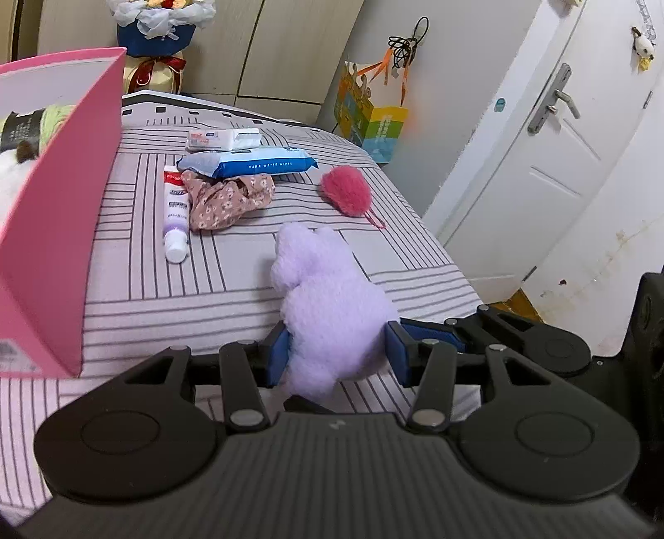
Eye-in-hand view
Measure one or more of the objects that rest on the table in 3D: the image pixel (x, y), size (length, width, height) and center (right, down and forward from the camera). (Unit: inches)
white toothpaste tube: [176, 197]; [5.1, 0.9, 0.7]; [-5.3, -2.1, 9.5] in

